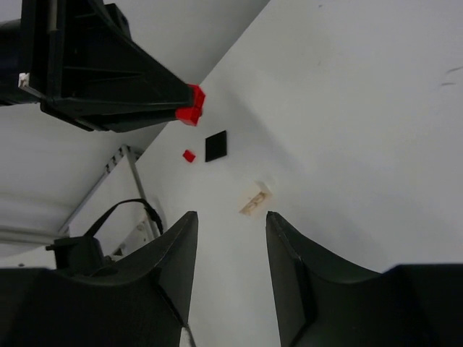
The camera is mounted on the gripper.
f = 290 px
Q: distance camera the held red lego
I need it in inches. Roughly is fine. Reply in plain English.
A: Looks like 7 inches.
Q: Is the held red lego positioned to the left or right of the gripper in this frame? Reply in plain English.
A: Pretty sure it's left.
